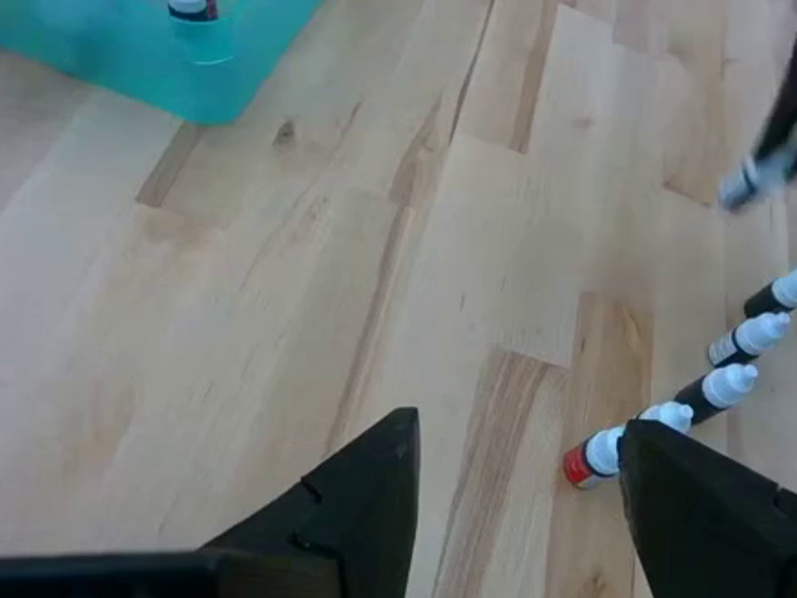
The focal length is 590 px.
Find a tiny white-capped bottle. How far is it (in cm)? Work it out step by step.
Position in the image: (761, 330)
Endpoints: (712, 365), (787, 314)
Span in pixels = √((787 − 712)² + (365 − 314)²) = 91 px
True span ≈ 4.5 cm
Depth = focal length × true span ÷ span in pixels = 590 × 4.5 ÷ 91 = 29.2 cm
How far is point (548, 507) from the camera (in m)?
0.26
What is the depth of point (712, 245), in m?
0.35
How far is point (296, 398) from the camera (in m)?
0.25
